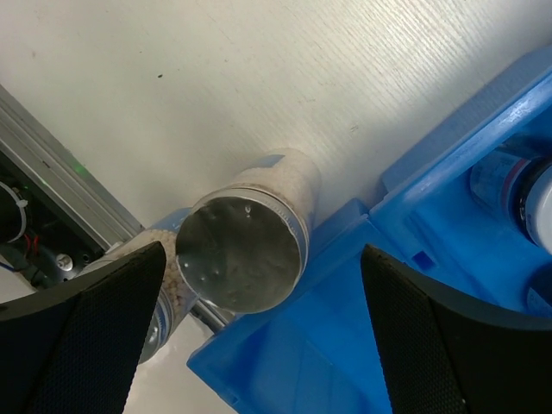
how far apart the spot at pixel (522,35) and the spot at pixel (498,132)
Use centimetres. 13.3 cm.
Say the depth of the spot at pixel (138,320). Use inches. 4.7 in.
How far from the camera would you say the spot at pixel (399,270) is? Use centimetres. 10.8 cm.
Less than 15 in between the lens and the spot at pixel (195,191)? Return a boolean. True
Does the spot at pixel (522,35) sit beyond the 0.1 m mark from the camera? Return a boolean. True
